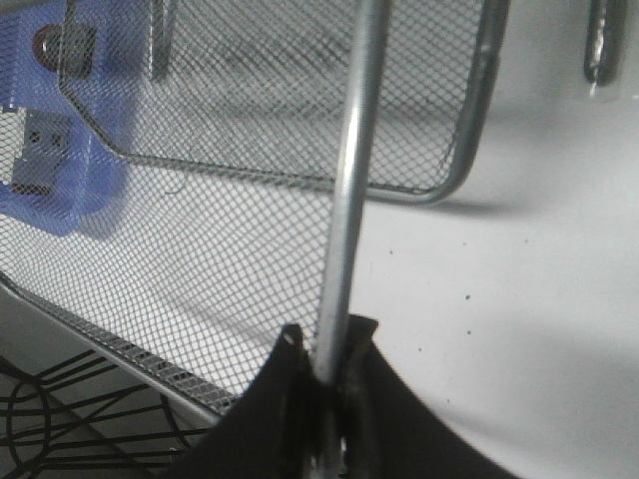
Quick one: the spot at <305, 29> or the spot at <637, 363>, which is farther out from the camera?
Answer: The spot at <305, 29>.
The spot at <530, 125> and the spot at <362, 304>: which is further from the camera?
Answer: The spot at <362, 304>.
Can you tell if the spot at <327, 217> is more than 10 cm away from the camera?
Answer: Yes.
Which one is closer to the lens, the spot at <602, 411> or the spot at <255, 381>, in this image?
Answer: The spot at <255, 381>.
